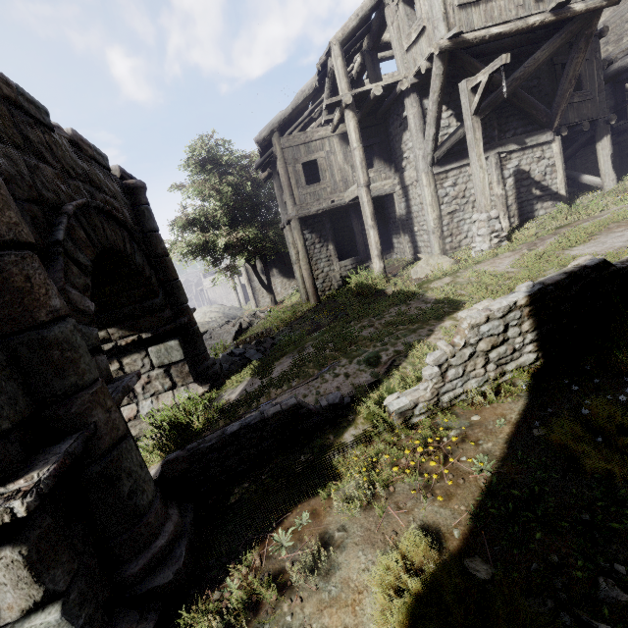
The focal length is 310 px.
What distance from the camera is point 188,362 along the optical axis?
25.7ft

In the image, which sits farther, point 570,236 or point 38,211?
point 570,236

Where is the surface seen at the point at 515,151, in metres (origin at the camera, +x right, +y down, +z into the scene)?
(7.26, -5.85, 11.31)

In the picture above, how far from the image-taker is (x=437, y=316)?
19.6ft

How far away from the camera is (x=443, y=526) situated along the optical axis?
2.61 m

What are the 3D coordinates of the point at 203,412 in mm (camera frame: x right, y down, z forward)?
(-2200, 1965, 6258)

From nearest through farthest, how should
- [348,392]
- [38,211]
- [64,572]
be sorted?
[64,572] < [38,211] < [348,392]

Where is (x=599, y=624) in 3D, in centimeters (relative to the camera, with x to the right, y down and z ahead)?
(154, 168, 170)

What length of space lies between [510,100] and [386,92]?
4.02 m

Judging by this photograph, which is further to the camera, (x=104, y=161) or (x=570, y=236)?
(x=570, y=236)

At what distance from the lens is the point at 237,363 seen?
404 inches

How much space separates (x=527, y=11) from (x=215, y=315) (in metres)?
27.6

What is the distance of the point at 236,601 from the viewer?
2.60 meters

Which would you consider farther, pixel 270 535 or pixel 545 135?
pixel 545 135

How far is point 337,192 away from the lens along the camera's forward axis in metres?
13.5

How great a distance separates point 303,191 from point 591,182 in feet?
38.5

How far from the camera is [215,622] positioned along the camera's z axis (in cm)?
251

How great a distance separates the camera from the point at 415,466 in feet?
10.8

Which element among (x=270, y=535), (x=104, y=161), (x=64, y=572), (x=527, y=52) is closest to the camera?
(x=64, y=572)

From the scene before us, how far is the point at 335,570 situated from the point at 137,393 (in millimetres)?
6543

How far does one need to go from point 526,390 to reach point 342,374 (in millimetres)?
2625

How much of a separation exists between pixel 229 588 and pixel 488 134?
1394 cm

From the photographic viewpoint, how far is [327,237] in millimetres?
15992
